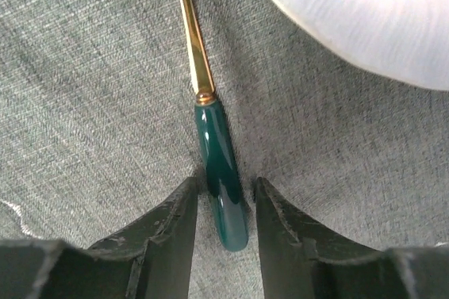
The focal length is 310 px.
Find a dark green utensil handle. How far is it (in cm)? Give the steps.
Location: (225, 192)
Opposite edges: (207, 179), (237, 173)
Apparent size = sqrt((237 - 207)**2 + (179 - 173)**2) = 31 px
True size ~ 1.5 cm
Depth = focal length * true size / apparent size = 310 * 1.5 / 31 = 15.0 cm
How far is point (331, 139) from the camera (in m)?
0.153
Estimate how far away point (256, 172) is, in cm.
15.6
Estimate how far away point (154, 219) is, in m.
0.093
